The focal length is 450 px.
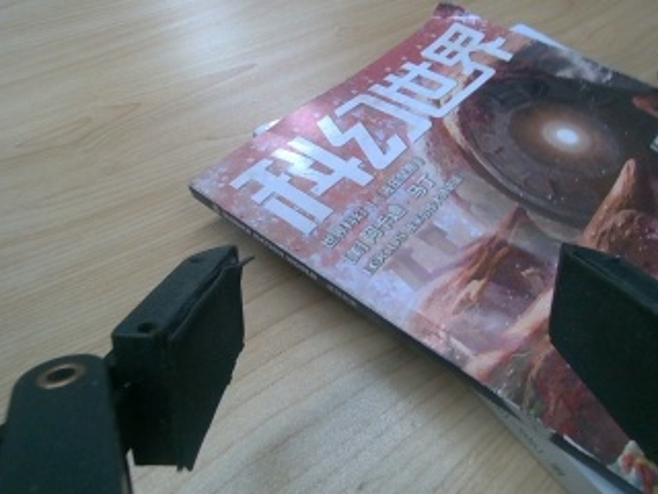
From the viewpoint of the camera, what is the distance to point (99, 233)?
7.32 inches

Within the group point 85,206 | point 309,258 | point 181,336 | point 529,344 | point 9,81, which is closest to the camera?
point 181,336

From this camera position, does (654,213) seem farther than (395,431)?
Yes

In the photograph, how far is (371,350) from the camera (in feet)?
0.50

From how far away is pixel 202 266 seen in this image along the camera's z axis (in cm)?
8.5

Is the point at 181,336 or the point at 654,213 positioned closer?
the point at 181,336

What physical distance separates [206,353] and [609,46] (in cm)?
33.5

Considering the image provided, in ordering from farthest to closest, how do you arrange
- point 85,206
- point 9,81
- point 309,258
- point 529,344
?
point 9,81
point 85,206
point 309,258
point 529,344

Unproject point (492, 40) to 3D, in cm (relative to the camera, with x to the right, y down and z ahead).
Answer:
(8.9, -11.2, 23.6)

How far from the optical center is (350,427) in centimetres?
13.5

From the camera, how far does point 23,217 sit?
0.19 meters

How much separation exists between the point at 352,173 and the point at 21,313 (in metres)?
0.13

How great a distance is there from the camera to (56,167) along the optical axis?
0.21m

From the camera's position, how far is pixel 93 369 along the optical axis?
0.06 m

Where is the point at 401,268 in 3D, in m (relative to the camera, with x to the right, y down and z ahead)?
(0.024, 0.007, 0.145)

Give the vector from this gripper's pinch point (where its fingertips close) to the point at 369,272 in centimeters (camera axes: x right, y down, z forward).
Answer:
(-0.3, 0.2, 3.3)

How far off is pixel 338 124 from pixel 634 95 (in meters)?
0.14

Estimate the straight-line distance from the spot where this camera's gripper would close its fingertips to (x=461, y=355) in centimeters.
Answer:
3.6

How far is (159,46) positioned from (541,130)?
0.772 feet

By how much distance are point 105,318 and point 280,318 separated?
0.06 m

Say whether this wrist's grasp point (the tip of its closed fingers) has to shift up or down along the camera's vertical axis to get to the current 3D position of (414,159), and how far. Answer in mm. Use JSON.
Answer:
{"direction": "up", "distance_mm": 41}

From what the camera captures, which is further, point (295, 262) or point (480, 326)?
point (295, 262)

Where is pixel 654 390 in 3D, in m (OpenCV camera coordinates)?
(0.050, 0.022, 0.066)

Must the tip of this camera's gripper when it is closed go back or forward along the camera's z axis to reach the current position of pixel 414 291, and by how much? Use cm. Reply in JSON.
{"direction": "forward", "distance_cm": 2.8}

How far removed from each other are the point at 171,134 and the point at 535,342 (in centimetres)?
19.1

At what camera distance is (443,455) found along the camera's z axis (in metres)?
0.13

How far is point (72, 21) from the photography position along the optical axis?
309 millimetres
